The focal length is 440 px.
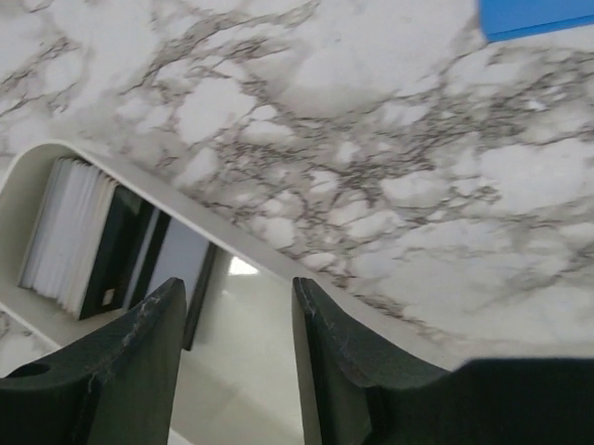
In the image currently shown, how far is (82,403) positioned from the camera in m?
0.06

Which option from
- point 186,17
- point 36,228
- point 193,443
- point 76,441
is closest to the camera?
point 76,441

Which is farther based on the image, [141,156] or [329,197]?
[141,156]

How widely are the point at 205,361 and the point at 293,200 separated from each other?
0.12m

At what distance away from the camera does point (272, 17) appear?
296 mm

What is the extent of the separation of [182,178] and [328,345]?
0.24m

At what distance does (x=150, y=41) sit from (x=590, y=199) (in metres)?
0.30

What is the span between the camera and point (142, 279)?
11.14 inches

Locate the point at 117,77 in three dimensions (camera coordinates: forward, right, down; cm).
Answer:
(31.3, -13.2, -10.7)

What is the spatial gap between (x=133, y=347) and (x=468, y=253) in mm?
231

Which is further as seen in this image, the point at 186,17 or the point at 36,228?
the point at 186,17

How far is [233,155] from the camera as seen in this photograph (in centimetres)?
29.6

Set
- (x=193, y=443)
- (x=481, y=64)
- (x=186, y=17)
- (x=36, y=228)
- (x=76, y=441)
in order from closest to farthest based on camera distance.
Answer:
(x=76, y=441) → (x=193, y=443) → (x=36, y=228) → (x=481, y=64) → (x=186, y=17)

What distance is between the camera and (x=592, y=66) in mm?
264

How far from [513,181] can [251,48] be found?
0.19 meters

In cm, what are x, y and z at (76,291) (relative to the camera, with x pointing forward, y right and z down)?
(24.9, -13.1, 4.1)

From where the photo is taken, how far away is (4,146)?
326 mm

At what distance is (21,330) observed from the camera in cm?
31.8

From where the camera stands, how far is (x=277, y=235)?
289 millimetres

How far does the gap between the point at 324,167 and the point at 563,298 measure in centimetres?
15.9

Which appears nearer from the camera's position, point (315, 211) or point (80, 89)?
point (315, 211)

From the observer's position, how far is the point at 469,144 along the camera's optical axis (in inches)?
10.75

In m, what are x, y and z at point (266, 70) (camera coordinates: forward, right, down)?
(0.295, -0.021, -0.102)
